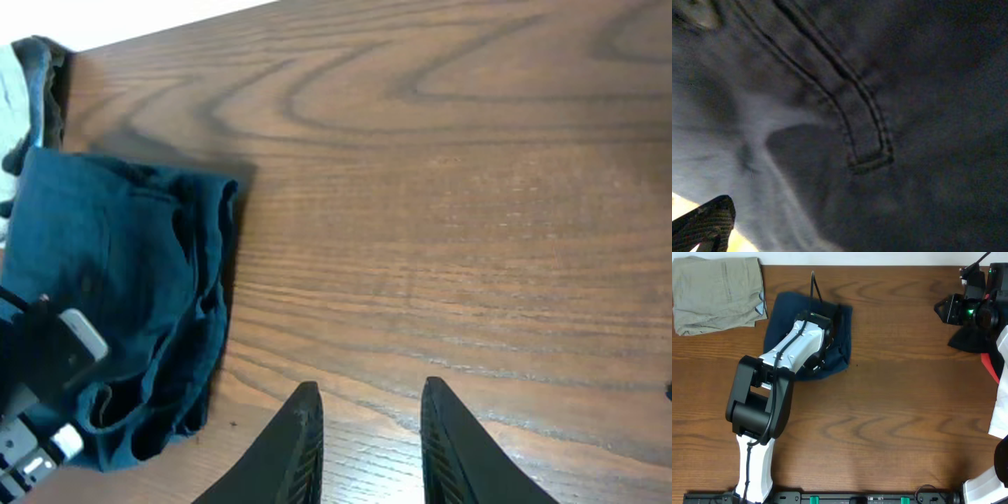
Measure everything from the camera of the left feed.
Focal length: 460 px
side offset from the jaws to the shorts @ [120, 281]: Left: 19.2 cm
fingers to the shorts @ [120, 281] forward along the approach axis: 23.4 cm
